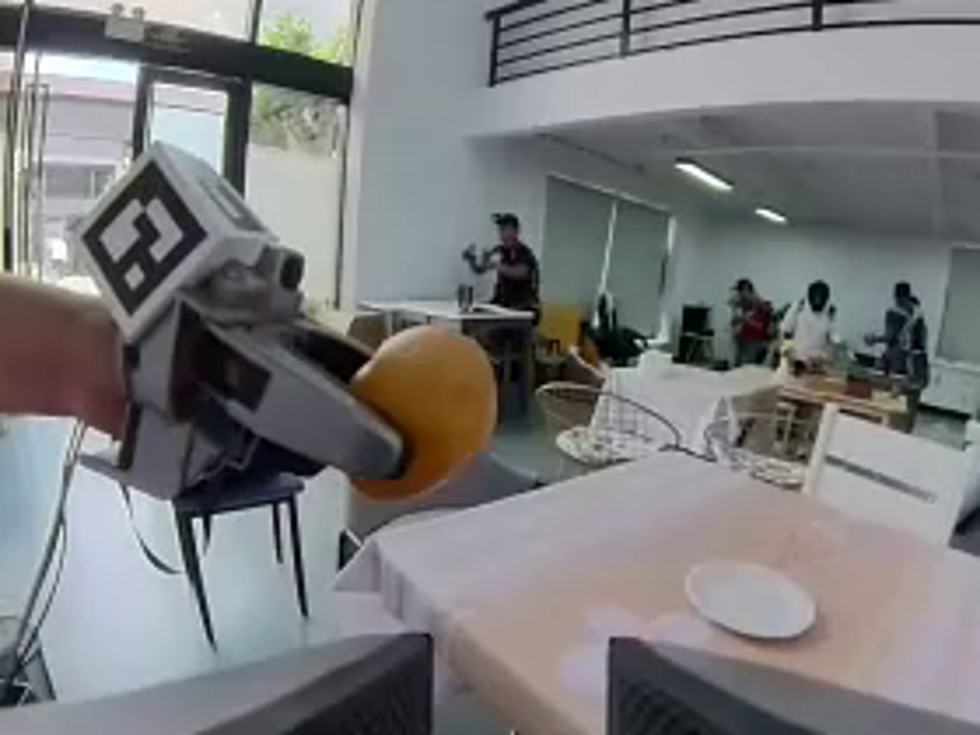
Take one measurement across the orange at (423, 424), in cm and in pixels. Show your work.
Actual size ~ 7.3 cm
Endpoints: (423, 327), (423, 495)
Size in the image = 495 - 327 = 168 px
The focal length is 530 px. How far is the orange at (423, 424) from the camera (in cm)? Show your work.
Depth = focal length * actual size / size in the image = 530 * 7.3 / 168 = 23.0 cm
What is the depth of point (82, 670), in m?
1.141
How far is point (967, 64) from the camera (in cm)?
223.0
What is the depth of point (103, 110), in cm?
291.5
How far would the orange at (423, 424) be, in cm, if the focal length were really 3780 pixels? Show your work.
Depth = focal length * actual size / size in the image = 3780 * 7.3 / 168 = 164.2 cm
